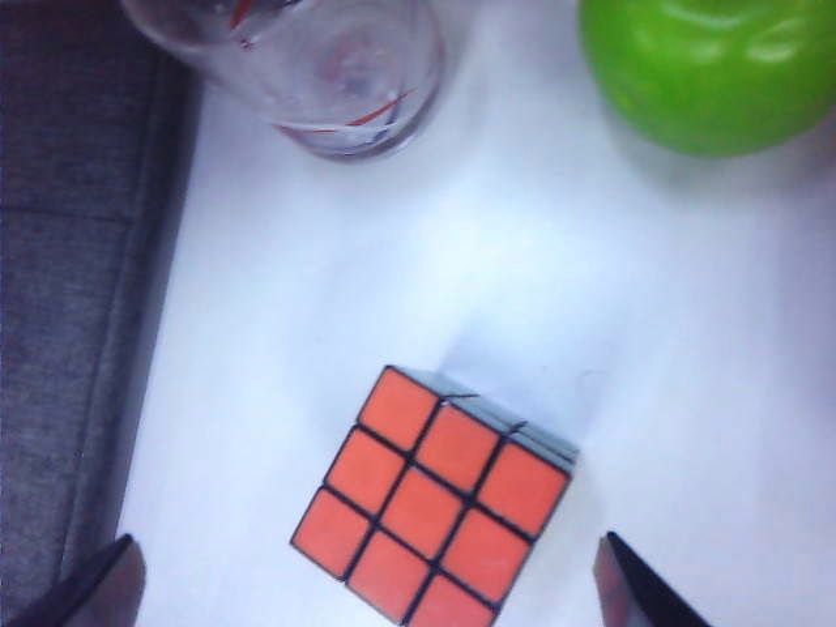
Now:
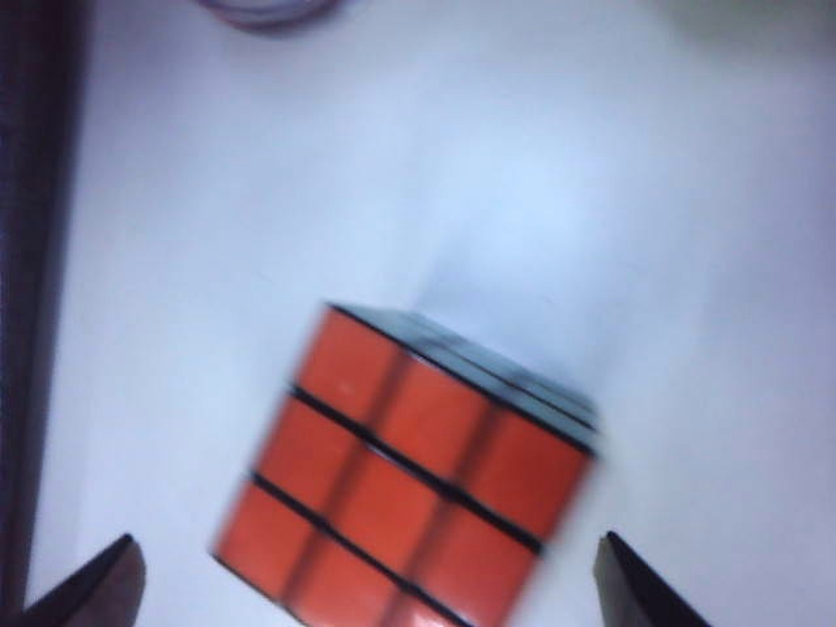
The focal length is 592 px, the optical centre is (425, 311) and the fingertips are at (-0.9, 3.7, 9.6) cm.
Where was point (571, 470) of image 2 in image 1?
[557, 489]
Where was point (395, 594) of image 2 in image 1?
[426, 574]
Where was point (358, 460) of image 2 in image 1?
[403, 476]
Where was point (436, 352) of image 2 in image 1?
[462, 402]
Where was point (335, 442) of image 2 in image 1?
[386, 462]
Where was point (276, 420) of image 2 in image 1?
[344, 446]
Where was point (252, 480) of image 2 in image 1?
[323, 488]
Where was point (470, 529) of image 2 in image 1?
[483, 528]
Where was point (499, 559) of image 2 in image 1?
[504, 550]
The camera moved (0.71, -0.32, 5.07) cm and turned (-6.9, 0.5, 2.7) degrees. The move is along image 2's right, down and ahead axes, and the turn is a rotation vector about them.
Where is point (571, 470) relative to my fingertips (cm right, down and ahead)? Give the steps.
Match in image 1: (557, 489)
Lens distortion: small
With the camera's turn undone = (557, 489) rotated by (6.9, -0.5, -2.7) degrees = (554, 407)
Parallax in y = 407 − 470 = -63 px
Pixels from centre = 407 − 311 = 96 px
Depth = (focal length × move down − pixels from centre × move ahead) / parallax = (592 × (-0.32) − 96 × 5.07) / (-63) = (-189.44 − 486.72) / (-63) = -676.16 / (-63) = 10.7 cm
Right of the camera = (x − centre x) × depth / focal length = (571 − 425) × 10.7 / 592 = 2.6 cm
Down from the camera = (y − centre y) × depth / focal length = (470 − 311) × 10.7 / 592 = 2.9 cm
Offset = (right, down, depth) − fingertips = (2.6, 2.9, 10.7) − (-0.9, 3.7, 9.6) = (3.5, -0.8, 1.1) cm
Between the fingers? maybe
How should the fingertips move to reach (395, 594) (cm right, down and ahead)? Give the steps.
Match in image 1: (426, 574)
Lens distortion: small
With the camera's turn undone = (426, 574) rotated by (6.9, -0.5, -2.7) degrees = (431, 492)
Parallax in y = 492 − 594 = -102 px
Pixels from centre = 492 − 311 = 181 px
Depth = (focal length × move down − pixels from centre × move ahead) / parallax = (592 × (-0.32) − 181 × 5.07) / (-102) = (-189.44 − 917.67) / (-102) = -1107.11 / (-102) = 10.9 cm
Right of the camera = (x − centre x) × depth / focal length = (395 − 425) × 10.9 / 592 = -0.6 cm
Down from the camera = (y − centre y) × depth / focal length = (594 − 311) × 10.9 / 592 = 5.2 cm
Offset = (right, down, depth) − fingertips = (-0.6, 5.2, 10.9) − (-0.9, 3.7, 9.6) = (0.3, 1.5, 1.3) cm
Between the fingers? no
